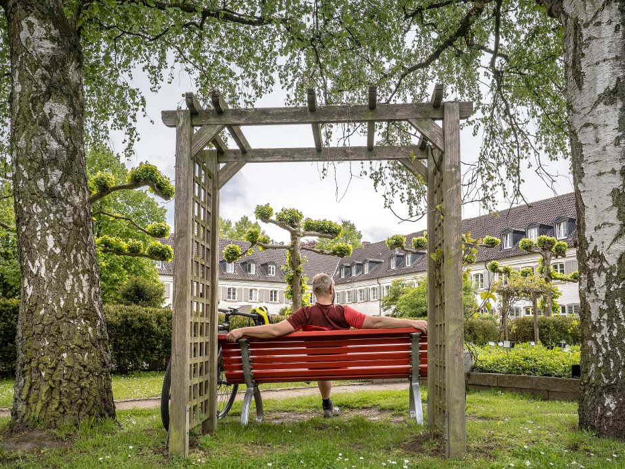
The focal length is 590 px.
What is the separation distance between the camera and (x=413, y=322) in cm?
568

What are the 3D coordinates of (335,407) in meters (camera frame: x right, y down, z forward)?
(0.26, 1.93, 6.62)

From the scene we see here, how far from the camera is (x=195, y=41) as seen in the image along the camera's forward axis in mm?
9699

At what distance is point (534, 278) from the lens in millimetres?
20694

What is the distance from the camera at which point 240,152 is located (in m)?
5.71

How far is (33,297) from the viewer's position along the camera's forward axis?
5.14 m

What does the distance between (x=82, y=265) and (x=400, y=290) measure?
3486 centimetres

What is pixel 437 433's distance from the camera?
4.90 metres

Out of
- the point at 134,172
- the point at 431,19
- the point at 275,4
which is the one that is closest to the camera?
the point at 275,4

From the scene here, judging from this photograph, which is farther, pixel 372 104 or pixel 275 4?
pixel 275 4

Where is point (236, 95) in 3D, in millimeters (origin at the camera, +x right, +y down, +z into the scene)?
(-1311, -2388, 10220)

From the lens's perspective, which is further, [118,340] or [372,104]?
[118,340]

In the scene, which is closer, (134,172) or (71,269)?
(71,269)

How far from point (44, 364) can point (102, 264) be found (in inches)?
850

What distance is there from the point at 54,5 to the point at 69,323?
3015 mm

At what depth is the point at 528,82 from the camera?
9.25m

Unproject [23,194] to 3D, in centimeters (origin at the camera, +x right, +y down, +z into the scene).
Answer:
(-254, -35, 528)

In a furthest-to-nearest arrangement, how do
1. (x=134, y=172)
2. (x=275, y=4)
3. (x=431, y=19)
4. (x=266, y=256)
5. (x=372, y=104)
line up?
(x=266, y=256)
(x=134, y=172)
(x=431, y=19)
(x=275, y=4)
(x=372, y=104)

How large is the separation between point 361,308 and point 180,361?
159ft

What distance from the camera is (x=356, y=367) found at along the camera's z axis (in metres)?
5.58

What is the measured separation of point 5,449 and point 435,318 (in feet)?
11.6

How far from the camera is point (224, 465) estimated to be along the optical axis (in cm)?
415

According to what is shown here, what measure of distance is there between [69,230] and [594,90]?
460cm
